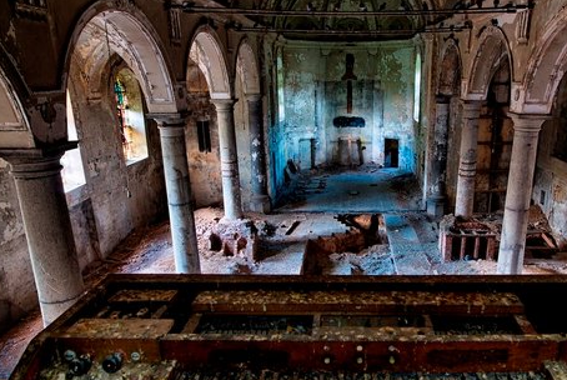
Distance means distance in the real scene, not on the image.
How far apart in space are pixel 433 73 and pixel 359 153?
29.7 feet

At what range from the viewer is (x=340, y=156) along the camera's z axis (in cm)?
2310

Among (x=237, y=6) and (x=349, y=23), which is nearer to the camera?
(x=237, y=6)

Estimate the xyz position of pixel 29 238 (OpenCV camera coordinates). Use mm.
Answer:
(-3157, 616, 6006)

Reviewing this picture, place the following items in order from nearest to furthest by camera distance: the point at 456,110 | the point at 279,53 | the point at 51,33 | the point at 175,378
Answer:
the point at 175,378
the point at 51,33
the point at 456,110
the point at 279,53

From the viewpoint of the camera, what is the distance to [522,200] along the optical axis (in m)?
8.33

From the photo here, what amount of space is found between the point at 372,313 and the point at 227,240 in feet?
29.2

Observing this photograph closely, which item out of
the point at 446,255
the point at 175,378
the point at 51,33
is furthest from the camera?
the point at 446,255

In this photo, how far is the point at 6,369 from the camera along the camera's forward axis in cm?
865

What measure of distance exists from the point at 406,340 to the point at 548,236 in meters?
11.5

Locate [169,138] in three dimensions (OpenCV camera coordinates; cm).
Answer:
(-222, -104, 914)

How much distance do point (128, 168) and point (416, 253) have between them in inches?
363

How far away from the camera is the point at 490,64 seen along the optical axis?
10.5 meters

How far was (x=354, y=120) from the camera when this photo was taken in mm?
22248

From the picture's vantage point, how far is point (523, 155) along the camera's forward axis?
8181 millimetres

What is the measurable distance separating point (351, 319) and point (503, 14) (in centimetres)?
788

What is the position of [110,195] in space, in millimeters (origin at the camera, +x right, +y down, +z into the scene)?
(-4904, 172, 13433)

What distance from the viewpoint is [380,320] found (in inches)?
150

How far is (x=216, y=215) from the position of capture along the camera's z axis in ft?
51.0

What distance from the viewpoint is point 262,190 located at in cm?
1586

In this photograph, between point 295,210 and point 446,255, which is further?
point 295,210

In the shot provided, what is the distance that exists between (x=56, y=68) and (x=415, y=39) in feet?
50.4

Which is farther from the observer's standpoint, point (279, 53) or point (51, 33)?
point (279, 53)
